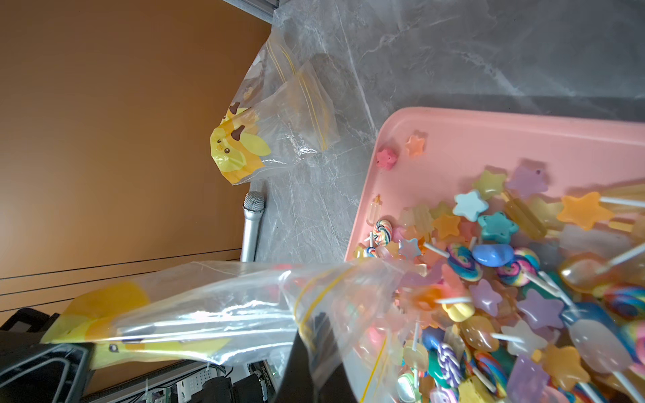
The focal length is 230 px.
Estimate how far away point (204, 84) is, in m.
0.525
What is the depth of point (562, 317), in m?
0.130
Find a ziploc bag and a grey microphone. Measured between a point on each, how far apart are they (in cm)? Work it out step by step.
Ziploc bag: at (260, 140), depth ≈ 32.1 cm
Grey microphone: at (254, 200), depth ≈ 49.4 cm
Difference in the image plane ≈ 10.0 cm
Depth difference = 49.4 - 32.1 = 17.3 cm
Total distance = √(difference in the image plane² + depth difference²) = √(10.0² + 17.3²) = 20.0 cm
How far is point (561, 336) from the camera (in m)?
0.133
